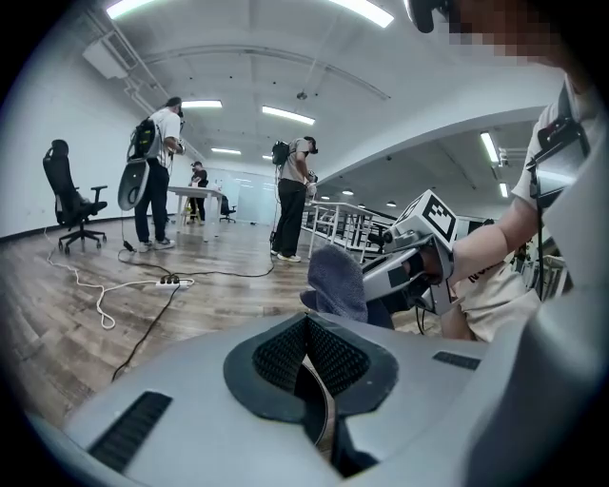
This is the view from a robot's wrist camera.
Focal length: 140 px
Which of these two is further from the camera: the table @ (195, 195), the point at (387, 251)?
The table @ (195, 195).

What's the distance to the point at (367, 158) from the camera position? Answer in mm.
2670 millimeters.

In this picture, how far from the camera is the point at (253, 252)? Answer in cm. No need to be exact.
177 centimeters.

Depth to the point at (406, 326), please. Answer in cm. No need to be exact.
69 centimeters.

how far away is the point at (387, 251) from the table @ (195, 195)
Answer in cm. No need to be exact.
250 centimeters.

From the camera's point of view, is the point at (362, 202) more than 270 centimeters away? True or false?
True.

